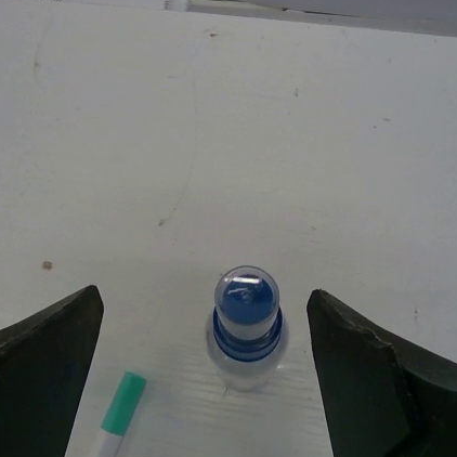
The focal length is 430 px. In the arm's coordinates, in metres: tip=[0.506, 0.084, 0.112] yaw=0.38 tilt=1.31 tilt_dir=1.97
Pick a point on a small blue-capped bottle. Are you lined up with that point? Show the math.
Small blue-capped bottle: pixel (248, 328)
Going straight down, the gripper lands at: (218, 351)
Gap right in the image ≈ 0.016 m
Gap up in the image ≈ -0.017 m (measured in the arm's xy plane; from this camera angle, the point appears above the landing spot)
Image right, in the arm's axes = (cos(yaw), sin(yaw)) = (cos(0.38), sin(0.38)) = (0.929, 0.371)
Image up, in the arm's axes = (-sin(yaw), cos(yaw)) = (-0.371, 0.929)
Move = gap right × image right + gap up × image up = 0.016 × (0.929, 0.371) + (-0.017) × (-0.371, 0.929) = (0.021, -0.010) m
Target = tip + move = (0.506, 0.084) + (0.021, -0.010) = (0.527, 0.074) m
Distance to move = √(0.021² + (-0.010)²) = 0.023 m
Lined up (within 0.02 m)? 0.023 ≥ 0.02, so no
